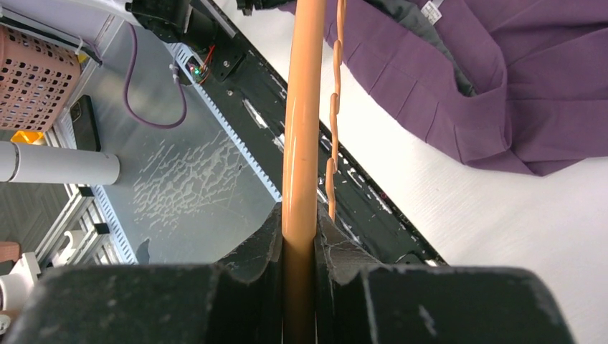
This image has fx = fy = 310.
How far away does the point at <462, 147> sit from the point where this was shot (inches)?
13.4 in
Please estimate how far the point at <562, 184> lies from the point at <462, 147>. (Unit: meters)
0.108 m
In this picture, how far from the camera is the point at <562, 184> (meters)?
0.326 m
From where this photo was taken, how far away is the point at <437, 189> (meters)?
0.384 m
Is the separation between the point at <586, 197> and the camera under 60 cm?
Yes
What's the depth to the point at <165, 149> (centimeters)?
61.2 cm
